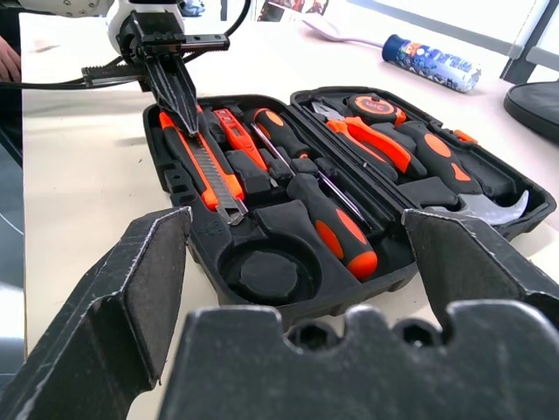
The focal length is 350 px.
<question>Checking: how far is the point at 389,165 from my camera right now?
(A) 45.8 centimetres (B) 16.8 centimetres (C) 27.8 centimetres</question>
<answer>C</answer>
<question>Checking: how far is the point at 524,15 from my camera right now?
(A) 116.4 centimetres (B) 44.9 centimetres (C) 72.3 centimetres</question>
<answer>C</answer>
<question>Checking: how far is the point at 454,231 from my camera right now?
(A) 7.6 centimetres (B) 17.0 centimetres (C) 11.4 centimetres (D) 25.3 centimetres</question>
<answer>A</answer>
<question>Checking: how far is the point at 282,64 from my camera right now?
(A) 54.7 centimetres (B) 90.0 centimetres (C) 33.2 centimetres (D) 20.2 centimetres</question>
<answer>A</answer>
